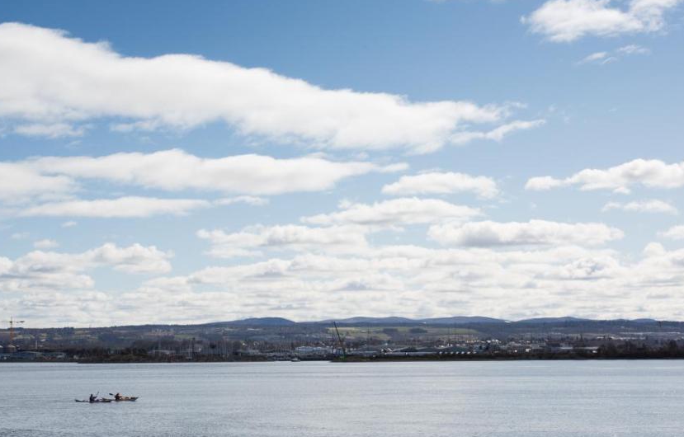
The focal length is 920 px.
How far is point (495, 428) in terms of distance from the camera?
56.0 meters

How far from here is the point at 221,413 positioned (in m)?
70.9

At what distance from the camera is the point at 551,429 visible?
2162 inches

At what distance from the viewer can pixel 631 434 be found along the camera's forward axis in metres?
52.6

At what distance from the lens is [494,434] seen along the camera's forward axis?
51346 millimetres

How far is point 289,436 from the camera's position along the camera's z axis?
166ft

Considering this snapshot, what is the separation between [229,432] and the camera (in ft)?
173

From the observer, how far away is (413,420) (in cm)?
6325

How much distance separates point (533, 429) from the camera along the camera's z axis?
182 ft
